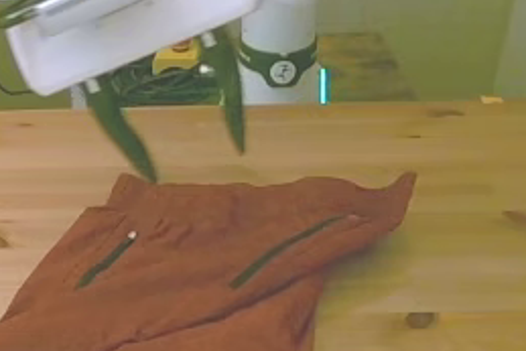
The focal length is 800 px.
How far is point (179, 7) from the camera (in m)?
0.584
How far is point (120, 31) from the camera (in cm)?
60.5
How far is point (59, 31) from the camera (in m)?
0.620
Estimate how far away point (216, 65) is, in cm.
59.9
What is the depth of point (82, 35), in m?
0.615
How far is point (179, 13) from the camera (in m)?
0.586
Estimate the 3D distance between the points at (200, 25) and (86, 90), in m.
0.111
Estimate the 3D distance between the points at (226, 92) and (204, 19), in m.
0.058
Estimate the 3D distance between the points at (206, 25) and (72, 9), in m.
0.106
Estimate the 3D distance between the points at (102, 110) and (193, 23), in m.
0.108
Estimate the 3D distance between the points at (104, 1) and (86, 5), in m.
0.015
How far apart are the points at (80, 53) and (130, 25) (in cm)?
4.9
